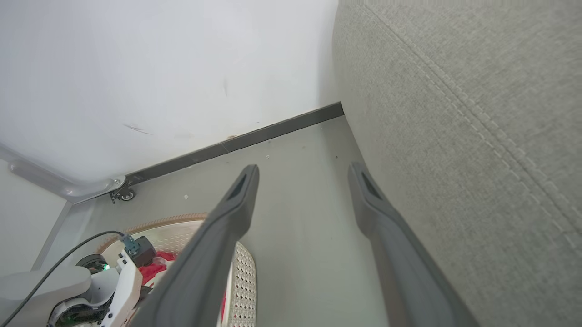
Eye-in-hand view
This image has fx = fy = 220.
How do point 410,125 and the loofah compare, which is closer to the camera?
no loofah in view
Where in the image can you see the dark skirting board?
272,132
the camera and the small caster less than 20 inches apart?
no
